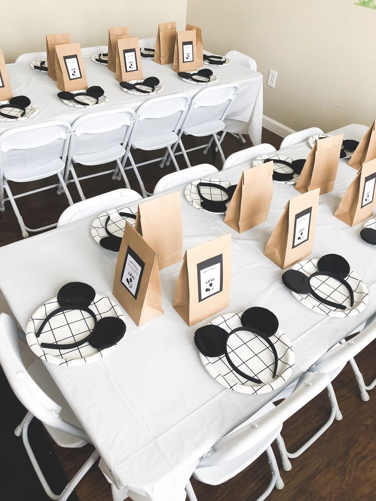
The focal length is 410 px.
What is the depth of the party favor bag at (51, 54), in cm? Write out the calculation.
Opposite edges: (53, 34), (55, 81)
Physical span ~ 34.2 cm
Span in pixels = sqrt((55 - 53)**2 + (81 - 34)**2) = 47 px
Distance from the camera = focal length * physical span / span in pixels = 410 * 34.2 / 47 = 298.3 cm
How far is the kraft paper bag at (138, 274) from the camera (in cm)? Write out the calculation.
Opposite edges: (129, 223), (139, 325)
Physical span ~ 36.4 cm
Span in pixels = sqrt((139 - 129)**2 + (325 - 223)**2) = 102 px
Distance from the camera = focal length * physical span / span in pixels = 410 * 36.4 / 102 = 146.3 cm
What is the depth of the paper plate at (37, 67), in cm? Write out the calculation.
Opposite edges: (29, 66), (47, 66)
Physical span ~ 14.0 cm
Span in pixels = 47 - 29 = 18 px
Distance from the camera = focal length * physical span / span in pixels = 410 * 14.0 / 18 = 318.9 cm
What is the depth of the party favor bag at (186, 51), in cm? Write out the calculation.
Opposite edges: (184, 30), (185, 71)
Physical span ~ 34.6 cm
Span in pixels = sqrt((185 - 184)**2 + (71 - 30)**2) = 41 px
Distance from the camera = focal length * physical span / span in pixels = 410 * 34.6 / 41 = 346.0 cm
